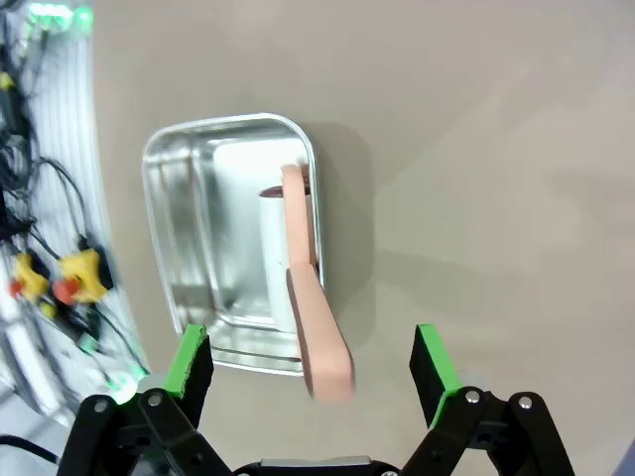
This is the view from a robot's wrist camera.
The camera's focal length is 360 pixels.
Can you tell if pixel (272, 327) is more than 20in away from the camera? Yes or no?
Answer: no
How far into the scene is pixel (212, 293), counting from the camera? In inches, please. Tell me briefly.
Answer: Seen from the camera, pixel (212, 293) lies at a depth of 12.5in.
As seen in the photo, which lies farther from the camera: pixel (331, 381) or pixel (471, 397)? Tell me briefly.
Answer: Measured from the camera, the farther of pixel (331, 381) and pixel (471, 397) is pixel (331, 381).
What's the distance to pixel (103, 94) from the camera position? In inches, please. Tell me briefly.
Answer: In camera coordinates, pixel (103, 94) has a depth of 11.4in.
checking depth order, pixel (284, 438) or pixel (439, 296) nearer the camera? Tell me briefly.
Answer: Out of pixel (284, 438) and pixel (439, 296), closest to the camera is pixel (439, 296).
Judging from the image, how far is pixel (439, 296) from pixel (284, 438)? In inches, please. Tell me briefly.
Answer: As the crow flies, pixel (439, 296) to pixel (284, 438) is 9.5in.
